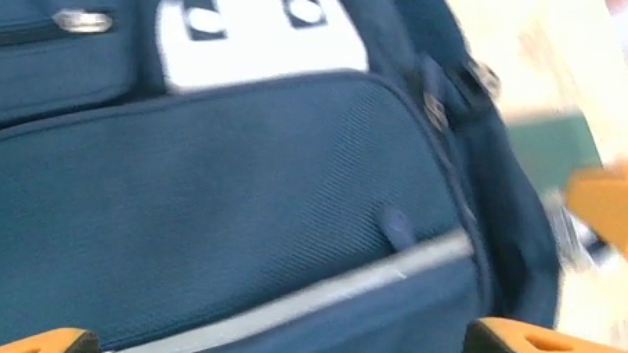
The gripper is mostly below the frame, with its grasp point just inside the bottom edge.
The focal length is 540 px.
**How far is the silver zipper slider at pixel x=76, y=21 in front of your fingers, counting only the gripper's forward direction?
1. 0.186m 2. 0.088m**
1

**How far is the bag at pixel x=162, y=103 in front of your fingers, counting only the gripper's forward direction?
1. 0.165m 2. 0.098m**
1

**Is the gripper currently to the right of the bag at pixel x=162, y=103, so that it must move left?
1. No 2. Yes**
2

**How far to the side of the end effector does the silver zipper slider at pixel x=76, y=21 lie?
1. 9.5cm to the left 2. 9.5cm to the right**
1

